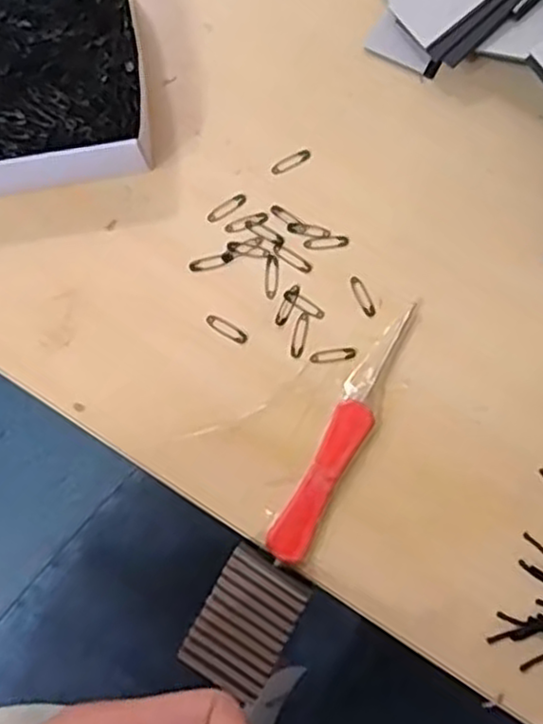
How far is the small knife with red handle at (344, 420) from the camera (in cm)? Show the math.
Opposite edges: (416, 302), (280, 563)
Real span ≈ 11.8 cm
Apparent span = √((416 - 280)² + (563 - 302)²) = 294 px
Focal length ≈ 720 px
Depth = focal length × real span / apparent span = 720 × 11.8 / 294 = 28.9 cm
